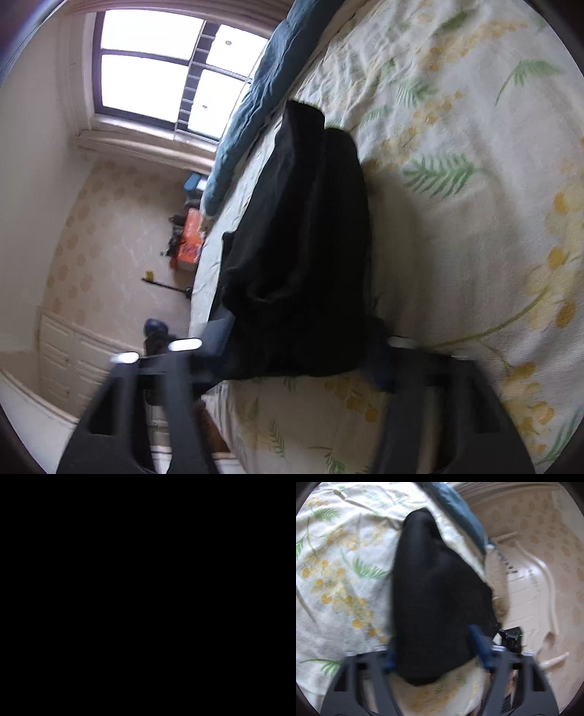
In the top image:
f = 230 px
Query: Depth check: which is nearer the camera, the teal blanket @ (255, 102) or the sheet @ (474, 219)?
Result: the sheet
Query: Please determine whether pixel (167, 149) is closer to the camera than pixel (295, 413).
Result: no
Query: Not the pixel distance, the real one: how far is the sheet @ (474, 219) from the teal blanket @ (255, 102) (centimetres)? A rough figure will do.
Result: 68 centimeters
